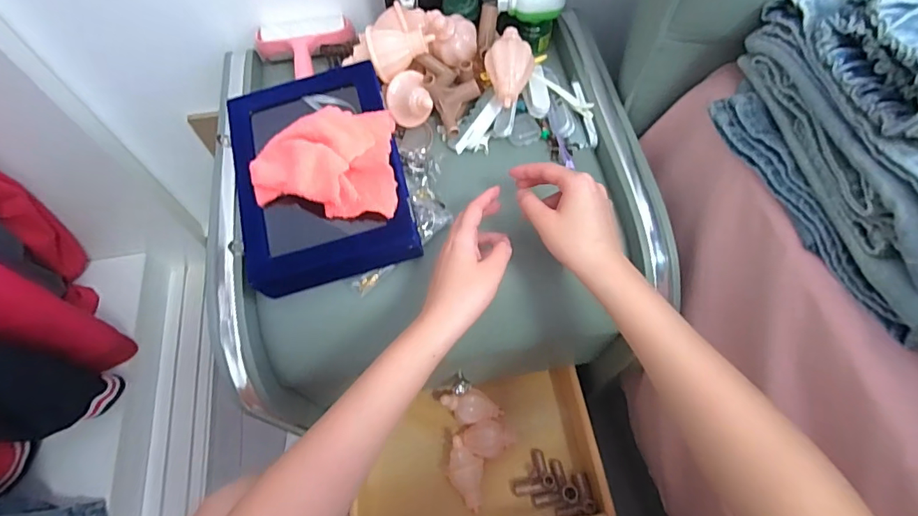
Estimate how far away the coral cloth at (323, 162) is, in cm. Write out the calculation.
Edge pixels: (249, 168), (392, 168)
Actual size ~ 13.1 cm
Apparent size = 392 - 249 = 143 px
Focal length ~ 480 px
Depth = focal length * actual size / apparent size = 480 * 13.1 / 143 = 44.0 cm
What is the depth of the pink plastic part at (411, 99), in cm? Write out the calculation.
Edge pixels: (408, 70), (408, 128)
Actual size ~ 6.3 cm
Apparent size = 128 - 70 = 58 px
Depth = focal length * actual size / apparent size = 480 * 6.3 / 58 = 52.1 cm
